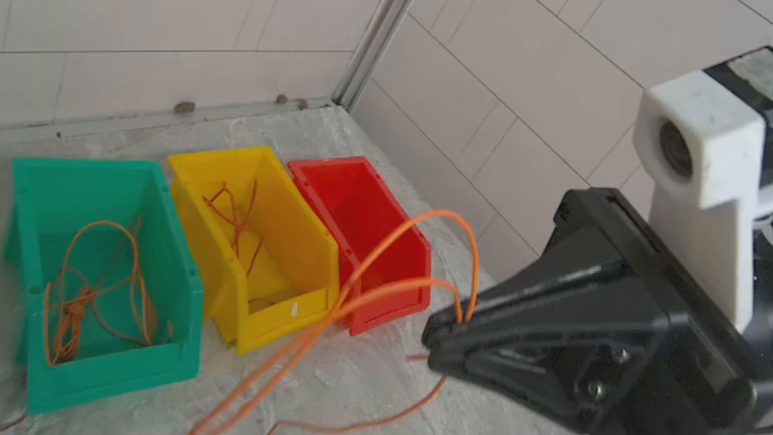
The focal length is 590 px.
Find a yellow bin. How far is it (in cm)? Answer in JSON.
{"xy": [262, 245], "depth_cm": 63.0}
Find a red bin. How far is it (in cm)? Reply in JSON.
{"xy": [344, 189], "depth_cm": 69.4}
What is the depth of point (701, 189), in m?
0.174
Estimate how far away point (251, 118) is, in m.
0.787
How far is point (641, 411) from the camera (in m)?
0.219
